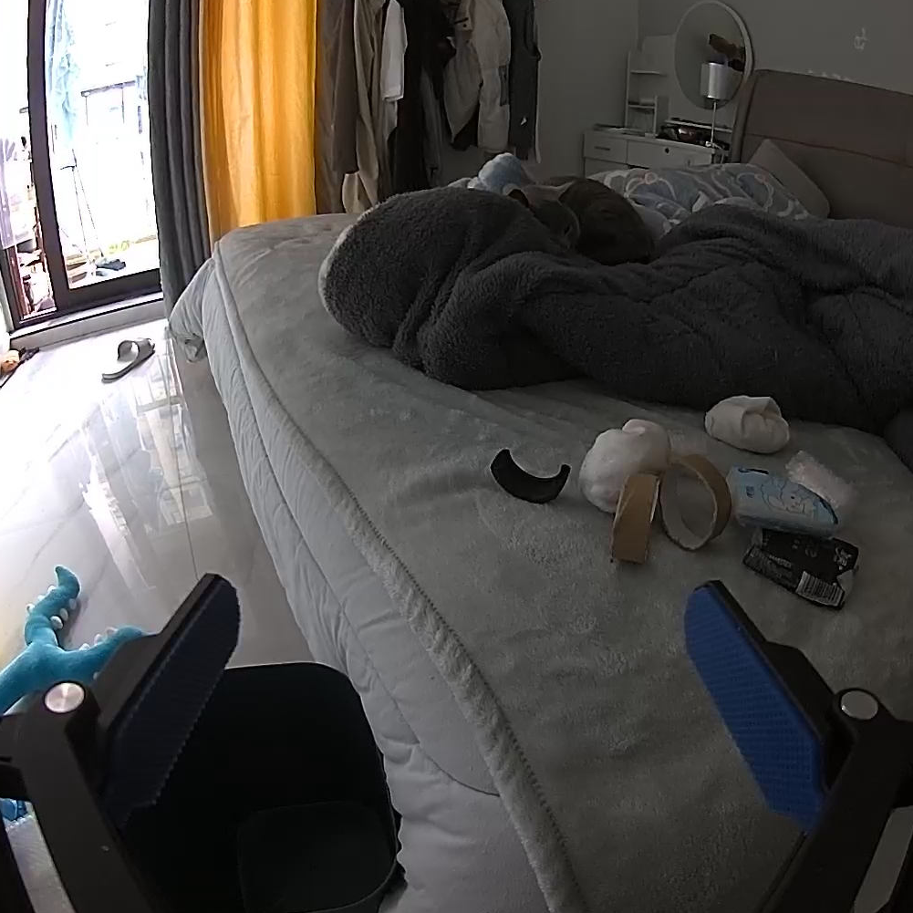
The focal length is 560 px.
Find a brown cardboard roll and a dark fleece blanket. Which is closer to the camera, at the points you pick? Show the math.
Brown cardboard roll: pixel (642, 489), depth ≈ 29.8 cm
Dark fleece blanket: pixel (860, 324), depth ≈ 46.4 cm
Depths: 29.8 < 46.4
Answer: brown cardboard roll
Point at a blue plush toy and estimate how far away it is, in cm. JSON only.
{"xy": [44, 662], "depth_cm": 61.2}
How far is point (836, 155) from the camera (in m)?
1.489
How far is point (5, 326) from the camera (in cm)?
167.5
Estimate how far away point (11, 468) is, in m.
1.091
